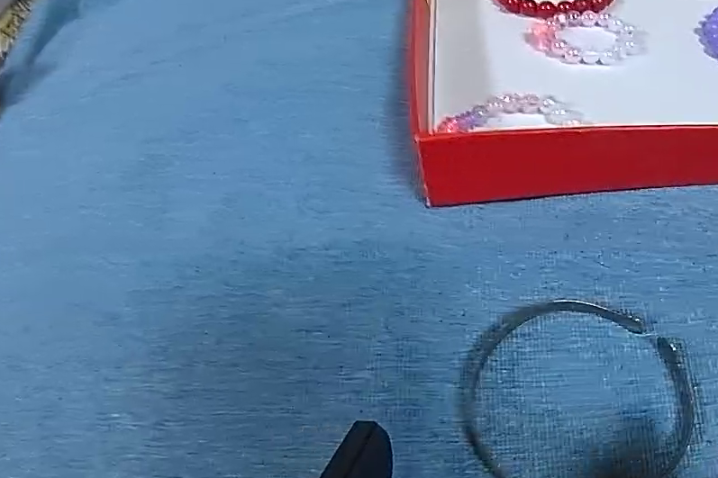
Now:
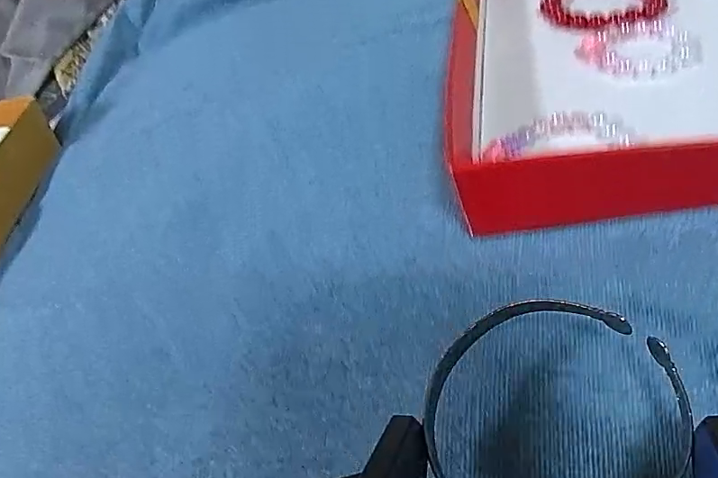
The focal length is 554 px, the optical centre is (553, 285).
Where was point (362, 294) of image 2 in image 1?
[322, 258]
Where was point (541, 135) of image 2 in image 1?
[494, 113]
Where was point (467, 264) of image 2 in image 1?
[423, 231]
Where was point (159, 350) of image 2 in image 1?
[111, 314]
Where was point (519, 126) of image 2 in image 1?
[472, 104]
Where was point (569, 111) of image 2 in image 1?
[520, 92]
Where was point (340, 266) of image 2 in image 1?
[298, 231]
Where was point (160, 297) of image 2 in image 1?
[111, 260]
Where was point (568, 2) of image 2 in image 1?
out of view
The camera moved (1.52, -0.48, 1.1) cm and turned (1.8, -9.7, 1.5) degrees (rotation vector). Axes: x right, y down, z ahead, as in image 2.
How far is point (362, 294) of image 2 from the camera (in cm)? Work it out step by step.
Match in image 1: (322, 258)
Lens distortion: too large to triangulate
Depth ~ 17.3 cm
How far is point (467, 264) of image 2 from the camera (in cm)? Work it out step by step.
Match in image 1: (423, 231)
Lens distortion: small
Without the rotation = (423, 231) rotated by (-1.8, 9.7, -1.5) degrees = (518, 252)
Shift in x = 518 - 467 = 51 px
Pixels from centre = 518 - 553 = -35 px
Depth = (focal length * move right - pixels from centre * move ahead) / shift = (554 * 1.52 - (-35) * 1.1) / 51 = (842.08 - (-38.5)) / 51 = 880.58 / 51 = 17.3 cm
